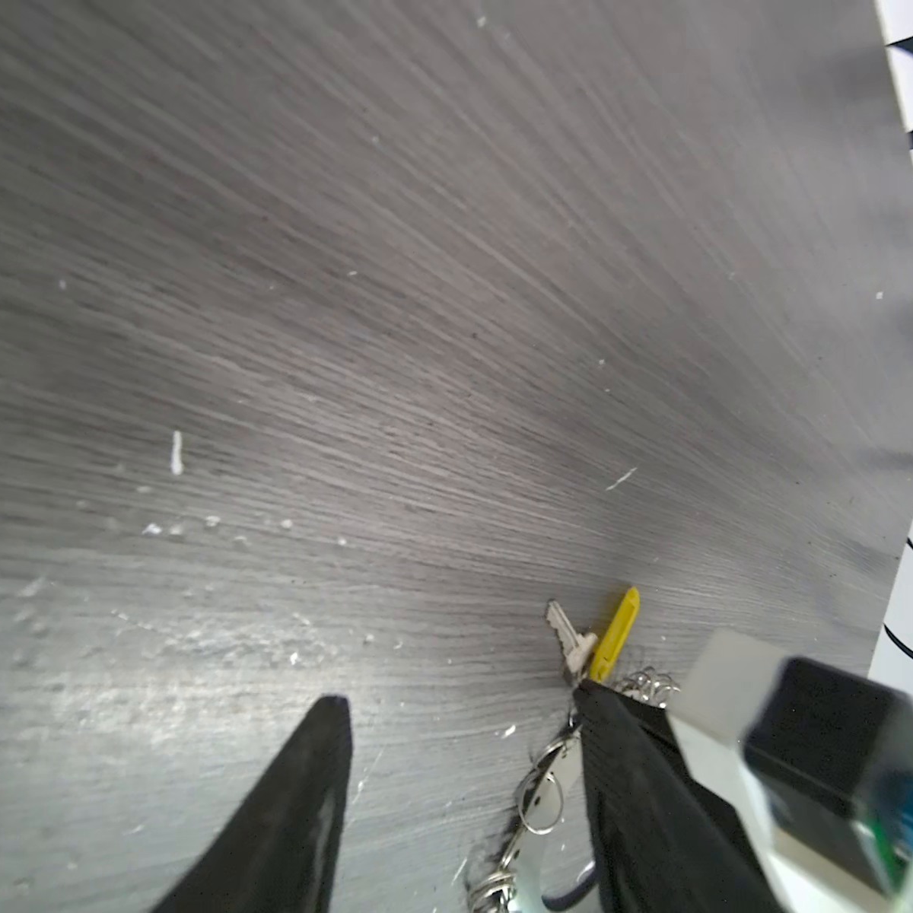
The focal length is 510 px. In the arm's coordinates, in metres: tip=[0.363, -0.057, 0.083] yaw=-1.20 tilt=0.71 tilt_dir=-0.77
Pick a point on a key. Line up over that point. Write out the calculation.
Key: at (577, 644)
Going straight down, the gripper lands at: (304, 581)
Offset right in the image ≈ 0.130 m
Offset up in the image ≈ -0.070 m
Image right, in the arm's axes = (cos(yaw), sin(yaw)) = (cos(-1.20), sin(-1.20)) = (0.362, -0.932)
Image up, in the arm's axes = (-sin(yaw), cos(yaw)) = (0.932, 0.362)
Move = offset right × image right + offset up × image up = 0.130 × (0.362, -0.932) + (-0.070) × (0.932, 0.362) = (-0.018, -0.147) m
Target = tip + move = (0.363, -0.057) + (-0.018, -0.147) = (0.345, -0.204) m
Length of the move = √((-0.018)² + (-0.147)²) = 0.148 m
Already lined up (within 0.02 m)? 0.148 ≥ 0.02, so no
